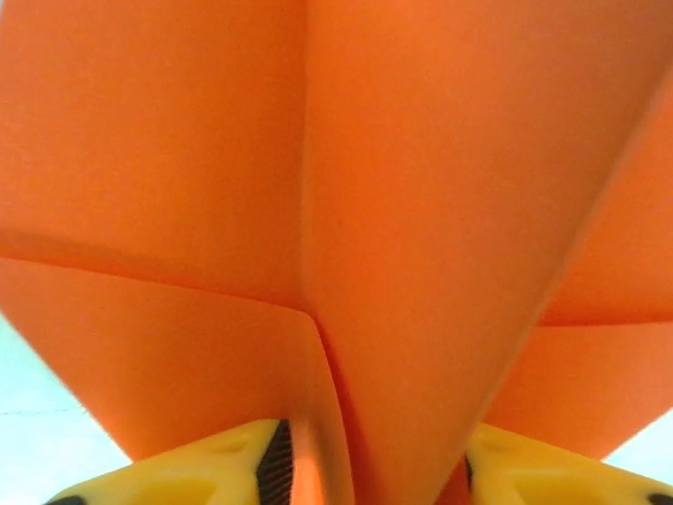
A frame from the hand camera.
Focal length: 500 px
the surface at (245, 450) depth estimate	7.6 centimeters
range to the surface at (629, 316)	8.4 centimeters
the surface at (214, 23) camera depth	7.3 centimeters
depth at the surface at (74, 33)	7.4 centimeters
